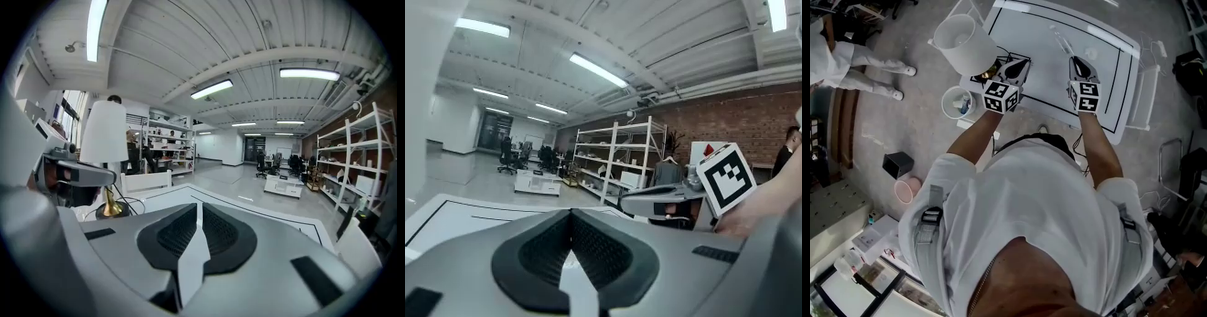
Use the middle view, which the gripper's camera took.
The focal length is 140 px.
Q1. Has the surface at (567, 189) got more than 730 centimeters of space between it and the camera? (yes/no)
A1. no

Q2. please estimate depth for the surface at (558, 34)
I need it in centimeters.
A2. Its depth is about 162.8 centimeters.

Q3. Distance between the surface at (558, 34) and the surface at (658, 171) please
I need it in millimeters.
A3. Looks like 2888 millimeters.

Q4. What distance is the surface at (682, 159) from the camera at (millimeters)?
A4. Roughly 2671 millimeters from the viewpoint.

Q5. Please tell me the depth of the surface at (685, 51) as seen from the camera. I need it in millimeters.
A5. Depth: 1777 millimeters.

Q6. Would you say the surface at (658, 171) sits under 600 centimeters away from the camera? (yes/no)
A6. yes

